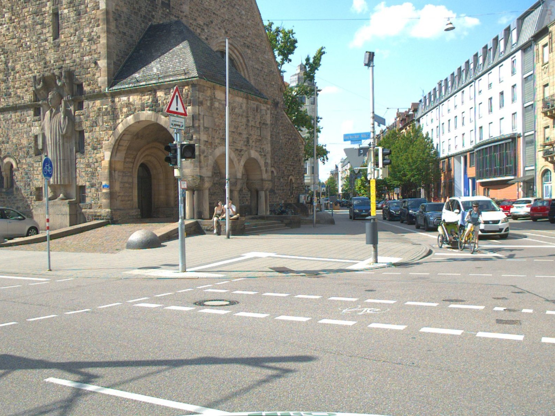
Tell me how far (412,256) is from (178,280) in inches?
316

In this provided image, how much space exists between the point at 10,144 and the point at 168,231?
14.0 metres

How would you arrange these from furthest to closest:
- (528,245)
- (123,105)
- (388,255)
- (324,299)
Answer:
(123,105), (528,245), (388,255), (324,299)

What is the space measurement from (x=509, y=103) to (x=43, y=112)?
48285 millimetres

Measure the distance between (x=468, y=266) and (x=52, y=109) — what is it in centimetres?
2285

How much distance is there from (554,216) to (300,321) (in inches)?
1291

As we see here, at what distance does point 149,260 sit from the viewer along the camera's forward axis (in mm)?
16276

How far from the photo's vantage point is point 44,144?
2891 cm

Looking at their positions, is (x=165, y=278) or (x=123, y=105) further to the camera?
(x=123, y=105)

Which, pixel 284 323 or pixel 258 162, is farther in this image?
pixel 258 162

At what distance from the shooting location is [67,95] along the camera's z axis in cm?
2891

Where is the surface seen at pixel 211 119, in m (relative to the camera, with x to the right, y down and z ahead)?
(-3.08, -3.94, 25.90)

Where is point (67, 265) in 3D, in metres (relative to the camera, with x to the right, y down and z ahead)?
(-5.95, 1.55, 15.71)

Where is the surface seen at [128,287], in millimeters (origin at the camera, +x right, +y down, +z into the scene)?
(-3048, 1557, 11378)

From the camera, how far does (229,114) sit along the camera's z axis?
2285 centimetres

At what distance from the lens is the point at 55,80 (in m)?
29.0

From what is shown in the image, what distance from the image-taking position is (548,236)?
901 inches

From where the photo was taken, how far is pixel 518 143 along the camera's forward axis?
5778 cm

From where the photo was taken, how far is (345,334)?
683cm

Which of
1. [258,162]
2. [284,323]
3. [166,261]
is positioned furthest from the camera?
[258,162]

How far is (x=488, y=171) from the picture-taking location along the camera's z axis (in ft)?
211

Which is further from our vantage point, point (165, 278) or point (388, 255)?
point (388, 255)

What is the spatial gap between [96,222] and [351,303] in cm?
2026
